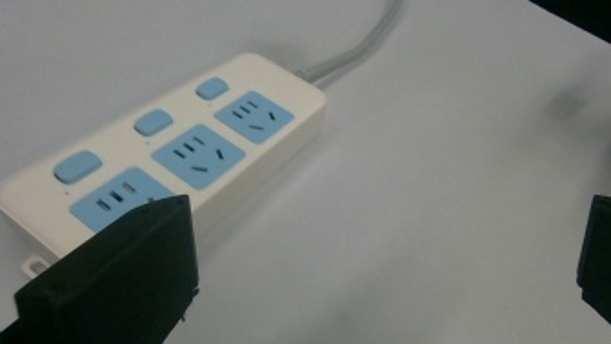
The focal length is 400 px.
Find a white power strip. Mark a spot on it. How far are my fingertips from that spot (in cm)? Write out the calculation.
Where the fingertips would meet: at (384, 208), depth ~ 11.4 cm
White power strip: at (204, 141), depth ~ 20.7 cm
Ahead = object depth - fingertip depth = 20.7 - 11.4 = 9.3 cm
Right of the fingertips ~ -8.6 cm
Down from the fingertips ~ -2.9 cm
Straight-line distance = sqrt(ahead**2 + right**2 + down**2) = sqrt(9.3**2 + (-8.6)**2 + (-2.9)**2) = 13.0 cm
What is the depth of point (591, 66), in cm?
43.6
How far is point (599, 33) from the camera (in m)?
0.561
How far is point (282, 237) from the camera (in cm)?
21.6
